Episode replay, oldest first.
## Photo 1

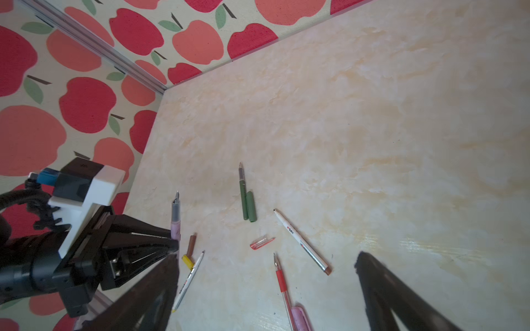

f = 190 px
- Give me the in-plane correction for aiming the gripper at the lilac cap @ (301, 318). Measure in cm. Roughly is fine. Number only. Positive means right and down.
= 5, 23
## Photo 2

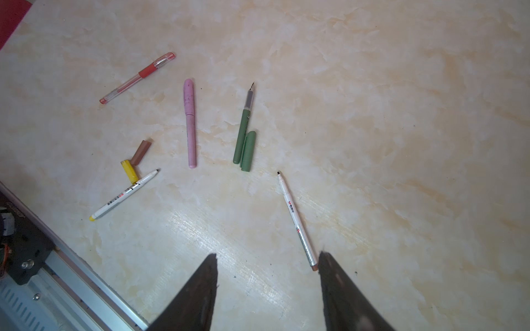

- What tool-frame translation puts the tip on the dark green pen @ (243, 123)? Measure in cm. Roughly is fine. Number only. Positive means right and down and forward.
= -3, 0, 21
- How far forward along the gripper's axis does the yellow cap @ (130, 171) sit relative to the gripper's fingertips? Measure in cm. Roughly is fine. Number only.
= 19
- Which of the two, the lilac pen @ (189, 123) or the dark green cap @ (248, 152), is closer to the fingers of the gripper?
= dark green cap
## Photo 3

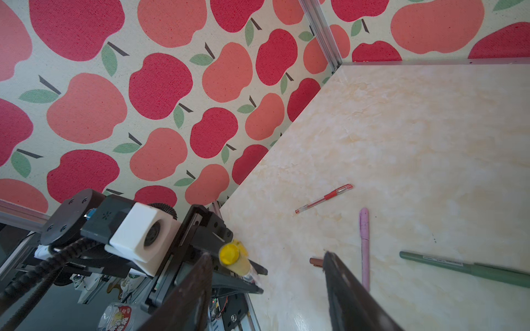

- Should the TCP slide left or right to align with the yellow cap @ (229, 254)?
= left
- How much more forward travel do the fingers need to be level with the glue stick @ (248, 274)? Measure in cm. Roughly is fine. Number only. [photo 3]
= 4
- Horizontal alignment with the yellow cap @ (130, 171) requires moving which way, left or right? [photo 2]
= left
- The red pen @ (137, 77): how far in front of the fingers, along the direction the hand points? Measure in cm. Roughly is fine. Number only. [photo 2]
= 29
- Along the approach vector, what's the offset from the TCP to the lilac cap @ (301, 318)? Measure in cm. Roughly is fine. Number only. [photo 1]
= 8
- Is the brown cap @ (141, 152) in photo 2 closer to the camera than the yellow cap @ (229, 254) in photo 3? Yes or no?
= no
